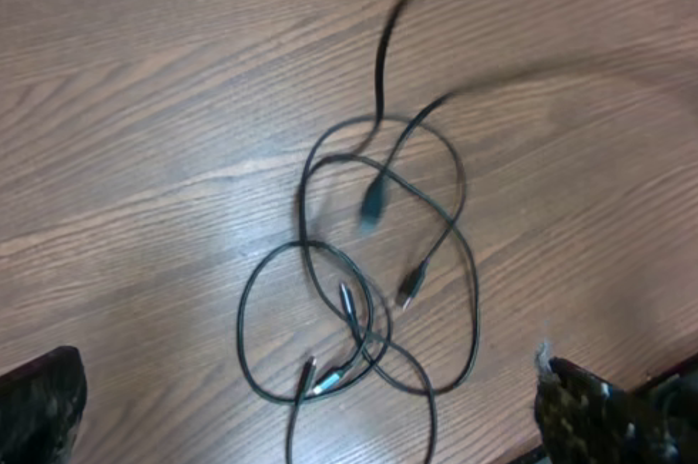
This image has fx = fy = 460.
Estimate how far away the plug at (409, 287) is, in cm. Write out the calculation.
Actual span ≈ 5.1 cm
Edge pixels: (400, 306), (423, 260)
Span in the image = sqrt((423 - 400)^2 + (306 - 260)^2) = 51 px
Distance = focal length * actual span / span in the image = 460 * 5.1 / 51 = 46.0 cm
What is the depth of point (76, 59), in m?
0.408
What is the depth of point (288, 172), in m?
0.441
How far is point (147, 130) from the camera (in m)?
0.416
